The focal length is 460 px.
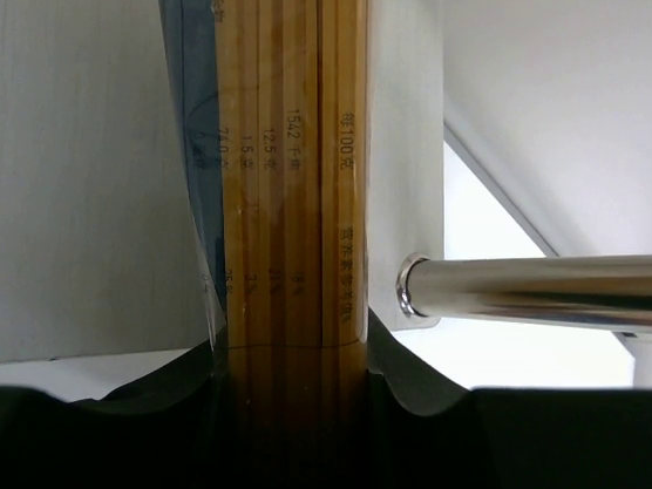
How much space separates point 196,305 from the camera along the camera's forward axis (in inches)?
5.60

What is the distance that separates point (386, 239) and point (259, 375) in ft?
0.396

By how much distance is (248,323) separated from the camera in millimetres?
89

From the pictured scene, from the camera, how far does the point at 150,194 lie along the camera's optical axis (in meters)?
0.135

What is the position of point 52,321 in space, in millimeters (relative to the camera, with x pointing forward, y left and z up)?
(116, 70, -20)

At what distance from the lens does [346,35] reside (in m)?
0.081

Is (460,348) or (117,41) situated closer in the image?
(117,41)

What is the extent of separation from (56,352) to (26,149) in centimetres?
5.2

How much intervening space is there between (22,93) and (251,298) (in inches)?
3.29

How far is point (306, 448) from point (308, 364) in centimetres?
1.7

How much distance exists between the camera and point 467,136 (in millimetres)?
383

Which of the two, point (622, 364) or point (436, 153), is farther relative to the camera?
point (622, 364)

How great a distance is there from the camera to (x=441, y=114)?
22.8 cm

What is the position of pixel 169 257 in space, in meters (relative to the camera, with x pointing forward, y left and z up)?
(0.138, 0.047, -0.004)

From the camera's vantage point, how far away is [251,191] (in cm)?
8.6

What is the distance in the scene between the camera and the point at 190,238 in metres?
0.143

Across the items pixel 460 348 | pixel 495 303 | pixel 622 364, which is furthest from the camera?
pixel 622 364

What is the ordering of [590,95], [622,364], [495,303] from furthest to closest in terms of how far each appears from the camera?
1. [622,364]
2. [590,95]
3. [495,303]

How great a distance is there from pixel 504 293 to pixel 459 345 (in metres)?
0.202

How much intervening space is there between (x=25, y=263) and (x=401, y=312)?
14.4 centimetres

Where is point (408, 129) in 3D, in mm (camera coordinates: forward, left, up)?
(212, -38, 53)

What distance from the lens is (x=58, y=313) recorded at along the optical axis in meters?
0.117

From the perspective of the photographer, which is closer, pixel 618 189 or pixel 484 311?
pixel 484 311
